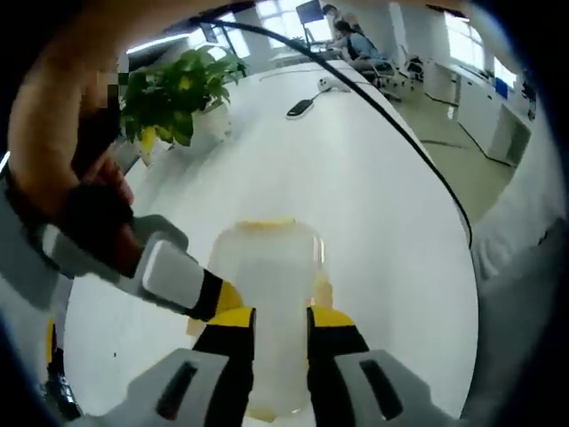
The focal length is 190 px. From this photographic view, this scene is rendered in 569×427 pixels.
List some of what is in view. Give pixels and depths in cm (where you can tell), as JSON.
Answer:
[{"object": "potted plant", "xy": [178, 89], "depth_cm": 29.5}, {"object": "black cable", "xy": [402, 132]}, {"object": "white desk", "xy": [382, 222], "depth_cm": 22.2}, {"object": "phone", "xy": [299, 108], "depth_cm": 46.5}, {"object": "clear plastic food container", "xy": [265, 294]}, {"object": "yellow latch", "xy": [322, 289]}]

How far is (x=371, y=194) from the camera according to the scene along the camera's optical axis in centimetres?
25.2

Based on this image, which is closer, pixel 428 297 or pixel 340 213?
pixel 428 297

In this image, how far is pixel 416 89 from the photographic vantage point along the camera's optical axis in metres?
2.113

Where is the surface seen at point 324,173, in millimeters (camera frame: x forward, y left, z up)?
(302, -71, 79)

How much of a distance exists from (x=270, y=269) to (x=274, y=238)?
0.044m

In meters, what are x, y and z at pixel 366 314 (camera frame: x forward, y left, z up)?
(0.168, -0.091, -0.101)

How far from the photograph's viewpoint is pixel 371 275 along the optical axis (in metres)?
0.191

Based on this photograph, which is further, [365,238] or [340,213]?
[340,213]

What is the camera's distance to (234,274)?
240mm

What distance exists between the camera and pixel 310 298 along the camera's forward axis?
0.197m

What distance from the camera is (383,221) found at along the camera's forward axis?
0.223 metres

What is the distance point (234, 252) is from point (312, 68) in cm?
122.5

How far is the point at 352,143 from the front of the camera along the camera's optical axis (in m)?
0.330

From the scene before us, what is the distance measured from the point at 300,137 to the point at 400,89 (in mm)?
3248

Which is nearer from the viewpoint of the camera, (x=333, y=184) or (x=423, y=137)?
(x=333, y=184)

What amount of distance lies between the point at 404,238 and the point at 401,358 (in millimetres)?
145

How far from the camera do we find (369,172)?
0.277 metres
